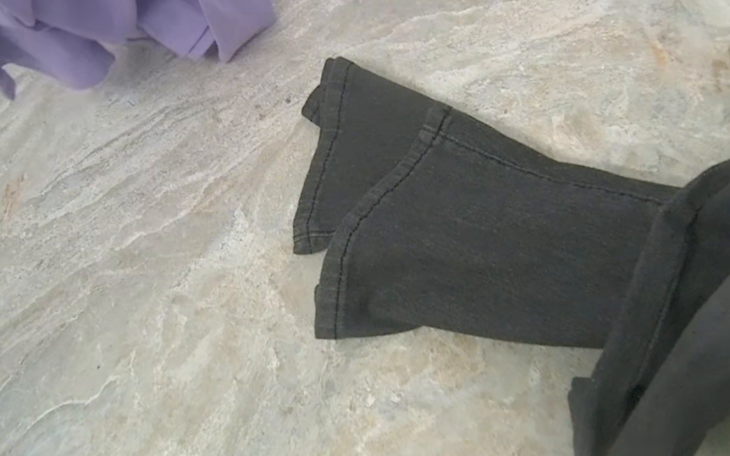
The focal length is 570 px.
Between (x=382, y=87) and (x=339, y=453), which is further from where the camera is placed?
(x=382, y=87)

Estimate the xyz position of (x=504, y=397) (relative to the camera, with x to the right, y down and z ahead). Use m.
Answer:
(0.083, 0.094, 0.335)

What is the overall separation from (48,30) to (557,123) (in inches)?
16.34

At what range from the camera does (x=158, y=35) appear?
543 mm

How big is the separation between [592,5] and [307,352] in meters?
0.35

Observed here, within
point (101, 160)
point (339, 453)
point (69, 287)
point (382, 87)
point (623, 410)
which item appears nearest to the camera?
point (623, 410)

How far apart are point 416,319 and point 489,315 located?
5.0 centimetres

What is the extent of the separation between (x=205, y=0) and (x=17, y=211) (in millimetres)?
245

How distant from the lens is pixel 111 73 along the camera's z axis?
1.944ft

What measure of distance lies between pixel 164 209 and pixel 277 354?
169 mm

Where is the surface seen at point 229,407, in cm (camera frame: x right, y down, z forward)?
(-8.7, 10.9, 38.5)

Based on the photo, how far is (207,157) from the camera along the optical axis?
0.50 m

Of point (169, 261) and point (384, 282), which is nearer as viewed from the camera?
point (384, 282)

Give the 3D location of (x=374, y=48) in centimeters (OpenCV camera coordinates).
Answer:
(0.9, -15.1, 50.5)

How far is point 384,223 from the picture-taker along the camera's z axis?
367mm

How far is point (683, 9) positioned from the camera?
42.8 cm

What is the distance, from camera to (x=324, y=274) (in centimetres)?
36.9

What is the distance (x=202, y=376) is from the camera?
0.40 meters

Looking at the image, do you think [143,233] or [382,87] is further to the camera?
[143,233]

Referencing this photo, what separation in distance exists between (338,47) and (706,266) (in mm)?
370

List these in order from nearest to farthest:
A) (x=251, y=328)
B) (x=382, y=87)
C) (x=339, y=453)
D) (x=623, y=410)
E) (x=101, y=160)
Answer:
(x=623, y=410) → (x=339, y=453) → (x=251, y=328) → (x=382, y=87) → (x=101, y=160)

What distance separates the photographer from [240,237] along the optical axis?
17.65 inches

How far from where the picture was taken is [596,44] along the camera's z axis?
1.433 feet
